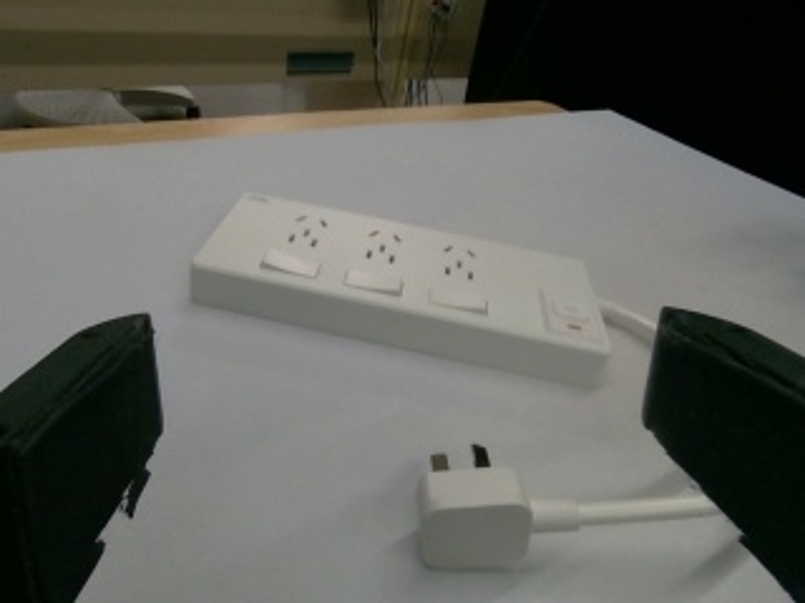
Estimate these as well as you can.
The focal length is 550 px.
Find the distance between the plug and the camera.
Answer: Around 0.173 meters.
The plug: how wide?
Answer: Close to 0.035 meters.
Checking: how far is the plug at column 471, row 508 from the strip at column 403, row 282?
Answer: That's roughly 0.134 meters.
